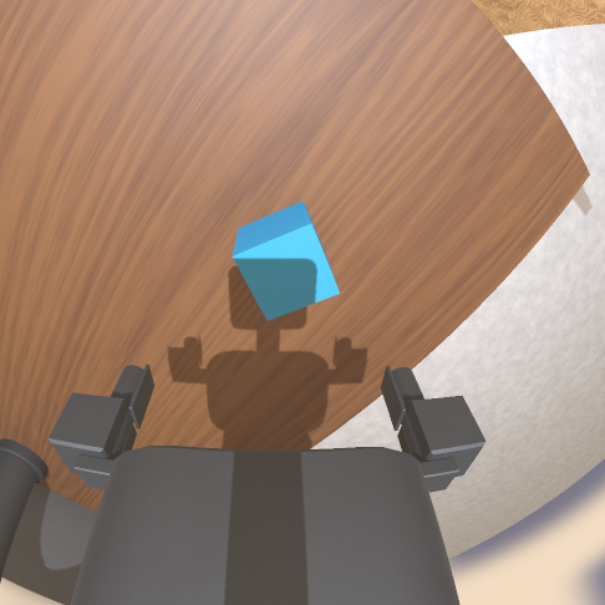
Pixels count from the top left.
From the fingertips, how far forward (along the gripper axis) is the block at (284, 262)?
That'd be 7.6 cm.
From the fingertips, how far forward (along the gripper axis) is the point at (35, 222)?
That'd be 12.2 cm.
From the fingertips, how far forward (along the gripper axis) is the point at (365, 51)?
That'd be 12.2 cm.
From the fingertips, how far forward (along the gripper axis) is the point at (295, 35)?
That'd be 12.2 cm.
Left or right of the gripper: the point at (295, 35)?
right
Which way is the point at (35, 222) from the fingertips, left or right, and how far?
Maybe 18.1 cm left.
